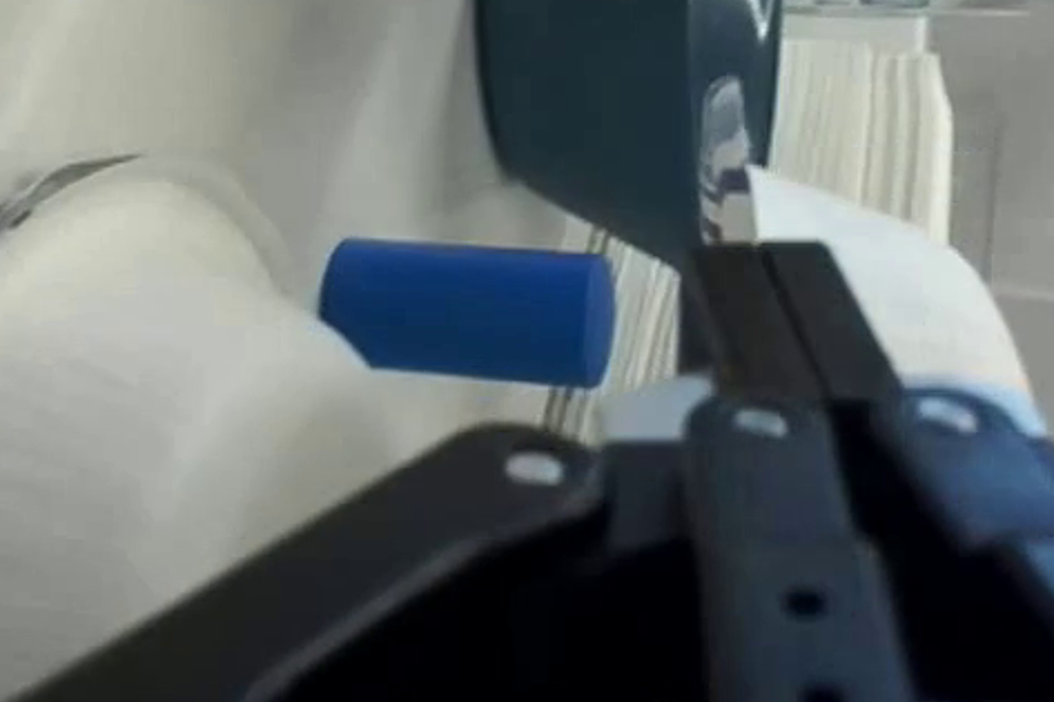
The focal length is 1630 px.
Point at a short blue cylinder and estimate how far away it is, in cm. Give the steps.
Location: (469, 306)
Edge pixels: (320, 303), (613, 323)
Apparent size = √((613 − 320)² + (323 − 303)²) = 294 px
Actual size ≈ 6.5 cm
Distance from the camera = focal length × actual size / apparent size = 1630 × 6.5 / 294 = 36.0 cm
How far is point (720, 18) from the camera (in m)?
0.54
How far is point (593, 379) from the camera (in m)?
0.35
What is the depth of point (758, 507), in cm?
11.0
